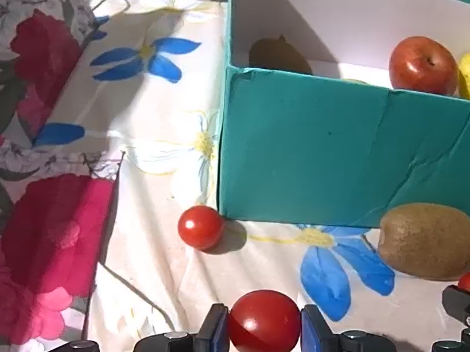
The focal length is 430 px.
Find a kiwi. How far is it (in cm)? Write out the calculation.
Position in the image: (268, 52)
Edges: (250, 49), (304, 56)
Apparent span = sqrt((304 - 250)^2 + (56 - 49)^2) = 54 px
Actual span ≈ 4.6 cm
Depth = focal length * actual span / apparent span = 430 * 4.6 / 54 = 36.6 cm
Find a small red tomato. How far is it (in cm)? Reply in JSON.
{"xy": [265, 324], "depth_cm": 13.5}
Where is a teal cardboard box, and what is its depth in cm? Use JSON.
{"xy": [325, 148], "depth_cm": 22.0}
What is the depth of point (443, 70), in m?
0.339
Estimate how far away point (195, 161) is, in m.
0.296
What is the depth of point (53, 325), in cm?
20.8
